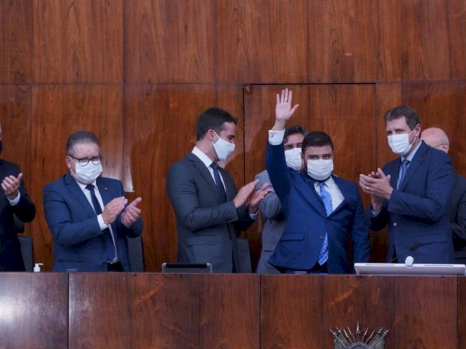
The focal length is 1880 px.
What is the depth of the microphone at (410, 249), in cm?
778.6
